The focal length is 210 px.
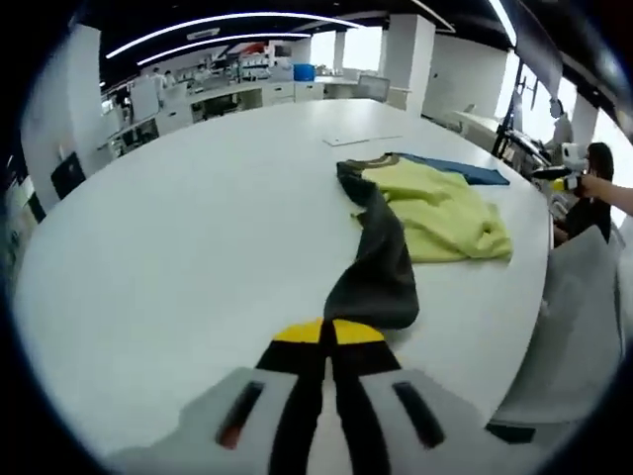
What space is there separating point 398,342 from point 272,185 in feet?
1.04

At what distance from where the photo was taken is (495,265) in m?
0.25

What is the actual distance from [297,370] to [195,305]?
0.647ft

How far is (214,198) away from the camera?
0.33 m

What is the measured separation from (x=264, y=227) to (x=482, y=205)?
402 millimetres

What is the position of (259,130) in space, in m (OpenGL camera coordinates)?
(-0.211, 0.329, -0.586)

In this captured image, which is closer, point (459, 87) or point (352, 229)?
point (352, 229)

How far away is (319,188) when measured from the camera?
14.16 inches

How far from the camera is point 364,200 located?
32.3 centimetres

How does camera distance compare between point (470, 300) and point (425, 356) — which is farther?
point (470, 300)

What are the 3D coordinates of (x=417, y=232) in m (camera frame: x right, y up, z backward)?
(0.135, 0.002, -0.286)

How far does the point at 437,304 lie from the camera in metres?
0.21

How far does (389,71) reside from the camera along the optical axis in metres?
3.31

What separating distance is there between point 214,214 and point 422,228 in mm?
326

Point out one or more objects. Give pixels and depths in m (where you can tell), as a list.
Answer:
- white table (178, 268): 0.233 m
- dark grey sleeve (381, 258)
- blue sleeve (465, 171): 0.458 m
- thin pale marking (361, 139): 0.550 m
- person (593, 193)

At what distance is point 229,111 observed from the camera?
2528 millimetres

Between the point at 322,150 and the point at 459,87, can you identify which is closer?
the point at 322,150

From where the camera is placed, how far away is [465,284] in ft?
0.76
